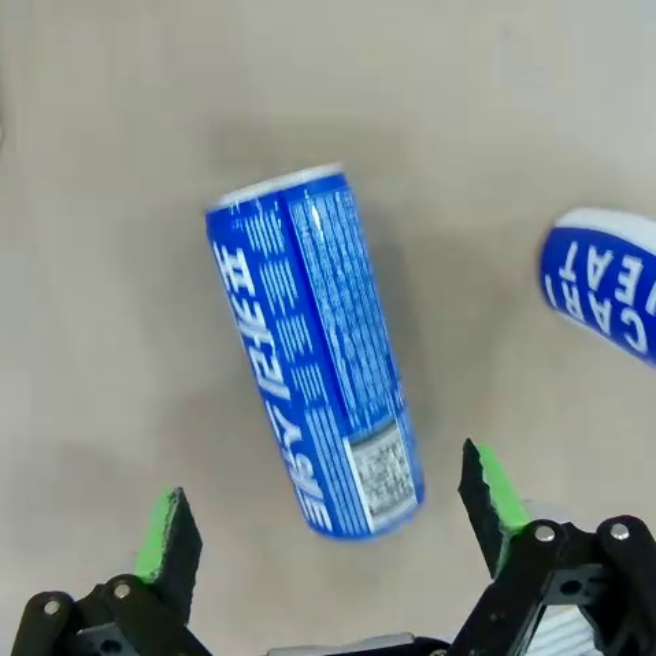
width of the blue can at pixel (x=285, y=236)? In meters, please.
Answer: Around 0.05 meters.
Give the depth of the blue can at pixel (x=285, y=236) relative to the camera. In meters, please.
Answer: Around 0.15 meters.
